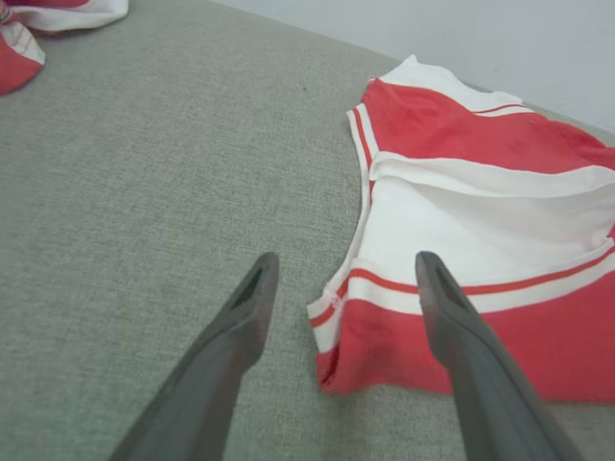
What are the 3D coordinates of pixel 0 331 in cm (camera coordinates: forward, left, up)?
(11.1, 9.5, -3.1)

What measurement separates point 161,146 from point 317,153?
0.077 meters

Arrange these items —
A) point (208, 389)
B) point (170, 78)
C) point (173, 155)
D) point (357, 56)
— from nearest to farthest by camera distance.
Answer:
point (208, 389) < point (173, 155) < point (170, 78) < point (357, 56)

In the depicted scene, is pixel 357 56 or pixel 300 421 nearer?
pixel 300 421

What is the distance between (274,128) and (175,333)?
12.2 cm

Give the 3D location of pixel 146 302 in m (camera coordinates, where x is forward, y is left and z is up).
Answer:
(0.125, 0.056, -0.025)

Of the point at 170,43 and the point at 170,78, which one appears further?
the point at 170,43

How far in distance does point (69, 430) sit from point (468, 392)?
107 mm

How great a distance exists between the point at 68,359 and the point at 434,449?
0.391 feet

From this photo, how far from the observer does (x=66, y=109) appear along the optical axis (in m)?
0.175

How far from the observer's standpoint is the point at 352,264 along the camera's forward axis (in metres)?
0.132

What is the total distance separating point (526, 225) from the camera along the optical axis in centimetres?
15.7

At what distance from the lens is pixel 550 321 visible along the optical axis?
0.448 feet

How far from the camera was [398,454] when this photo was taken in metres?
0.107

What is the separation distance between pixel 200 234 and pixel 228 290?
28mm

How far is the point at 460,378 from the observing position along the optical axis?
70mm

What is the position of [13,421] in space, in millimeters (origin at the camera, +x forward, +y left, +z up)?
(99, 82, -53)

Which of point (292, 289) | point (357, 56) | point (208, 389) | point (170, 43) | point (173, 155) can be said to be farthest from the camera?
point (357, 56)

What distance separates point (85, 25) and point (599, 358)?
13.41 inches

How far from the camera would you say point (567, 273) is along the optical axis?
150 millimetres

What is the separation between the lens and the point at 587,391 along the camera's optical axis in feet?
0.412

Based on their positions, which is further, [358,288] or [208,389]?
[358,288]

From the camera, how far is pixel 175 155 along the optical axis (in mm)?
169
